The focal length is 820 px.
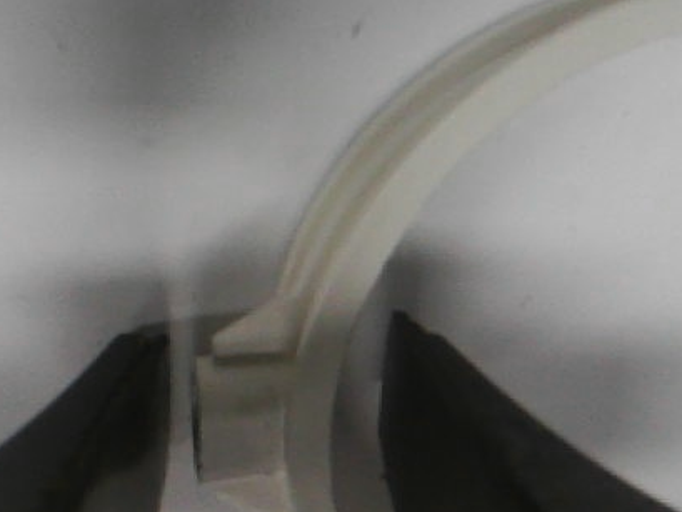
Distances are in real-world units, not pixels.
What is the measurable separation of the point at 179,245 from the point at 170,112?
0.021 meters

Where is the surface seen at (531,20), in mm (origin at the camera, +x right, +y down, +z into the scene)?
(28, -35, 123)

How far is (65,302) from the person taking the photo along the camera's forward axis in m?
0.124

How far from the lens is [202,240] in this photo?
12.7 centimetres

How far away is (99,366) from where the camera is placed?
0.109 metres

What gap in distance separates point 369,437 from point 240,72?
0.064 m

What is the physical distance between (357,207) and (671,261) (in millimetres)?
68

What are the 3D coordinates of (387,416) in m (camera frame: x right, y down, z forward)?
(0.007, 0.025, 0.130)

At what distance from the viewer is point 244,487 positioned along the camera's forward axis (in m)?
0.126

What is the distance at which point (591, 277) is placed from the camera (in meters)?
0.149

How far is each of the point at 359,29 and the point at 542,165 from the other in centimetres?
4.0

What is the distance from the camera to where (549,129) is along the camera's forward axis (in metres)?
0.138

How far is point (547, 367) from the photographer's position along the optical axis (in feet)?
0.496

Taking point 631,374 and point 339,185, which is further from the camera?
point 631,374

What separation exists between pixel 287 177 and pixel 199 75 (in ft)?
0.069

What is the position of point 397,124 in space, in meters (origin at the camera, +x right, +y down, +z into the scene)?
(0.008, -0.019, 0.120)

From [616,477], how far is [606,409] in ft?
0.247

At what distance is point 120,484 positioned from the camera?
0.098m

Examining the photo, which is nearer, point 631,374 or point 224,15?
point 224,15

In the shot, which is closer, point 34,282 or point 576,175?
point 34,282

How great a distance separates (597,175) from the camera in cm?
14.3
